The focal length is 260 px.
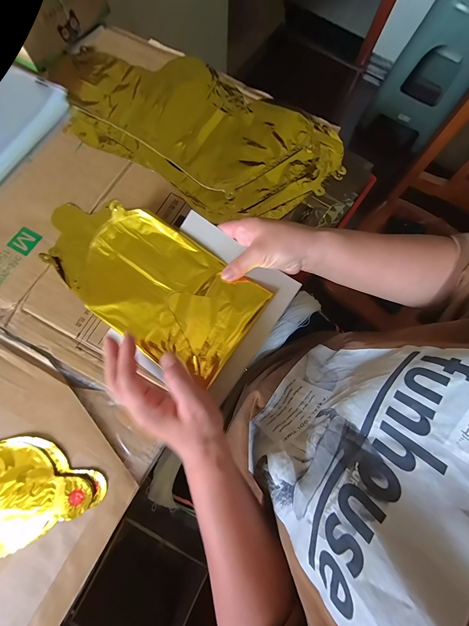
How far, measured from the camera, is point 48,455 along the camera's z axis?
11.26 inches

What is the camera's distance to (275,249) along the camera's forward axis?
281 mm

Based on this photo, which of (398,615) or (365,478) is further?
(365,478)

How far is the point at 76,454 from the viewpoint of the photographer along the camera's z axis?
290 mm

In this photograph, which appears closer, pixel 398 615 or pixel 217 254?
pixel 398 615

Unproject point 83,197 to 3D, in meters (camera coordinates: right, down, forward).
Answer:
(-0.214, -0.163, 0.365)

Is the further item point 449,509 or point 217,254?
point 217,254

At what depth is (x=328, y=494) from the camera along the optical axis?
0.187 metres

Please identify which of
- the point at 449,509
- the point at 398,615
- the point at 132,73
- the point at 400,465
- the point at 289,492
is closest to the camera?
the point at 398,615

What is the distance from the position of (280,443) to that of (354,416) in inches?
3.80

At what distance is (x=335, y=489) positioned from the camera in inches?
7.33

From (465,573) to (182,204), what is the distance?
1.389 feet

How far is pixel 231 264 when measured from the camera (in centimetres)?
30.7

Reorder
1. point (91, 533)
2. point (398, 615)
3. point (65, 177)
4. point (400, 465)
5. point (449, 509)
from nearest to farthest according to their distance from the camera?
point (398, 615) → point (449, 509) → point (400, 465) → point (91, 533) → point (65, 177)

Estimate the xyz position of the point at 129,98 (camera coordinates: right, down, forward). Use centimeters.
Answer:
(-16.6, -33.9, 40.9)

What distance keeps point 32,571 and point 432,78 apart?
2.533 meters

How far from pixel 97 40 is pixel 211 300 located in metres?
0.540

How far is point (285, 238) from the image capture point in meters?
0.277

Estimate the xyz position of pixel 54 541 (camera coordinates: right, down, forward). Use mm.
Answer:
(-188, 238, 269)

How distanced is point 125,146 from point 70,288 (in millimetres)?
231

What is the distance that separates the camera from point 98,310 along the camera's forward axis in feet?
1.037

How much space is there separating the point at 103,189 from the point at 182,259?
174 mm

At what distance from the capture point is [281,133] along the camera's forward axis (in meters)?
0.411
